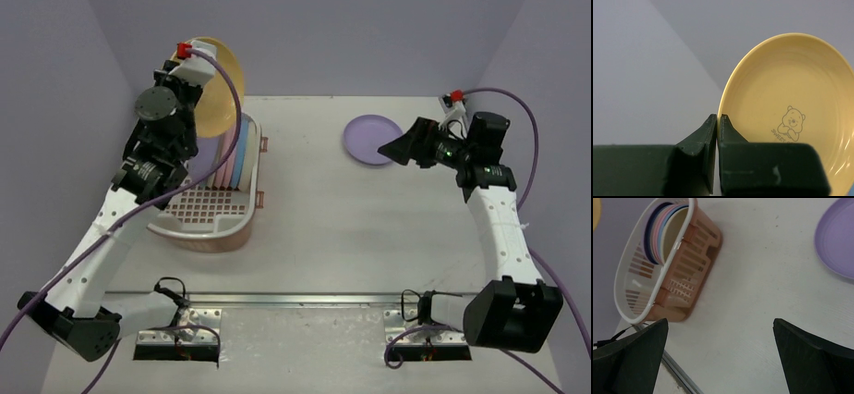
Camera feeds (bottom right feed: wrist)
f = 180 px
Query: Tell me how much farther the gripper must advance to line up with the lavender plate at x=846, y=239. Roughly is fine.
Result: 23 cm
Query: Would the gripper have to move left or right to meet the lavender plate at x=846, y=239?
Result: right
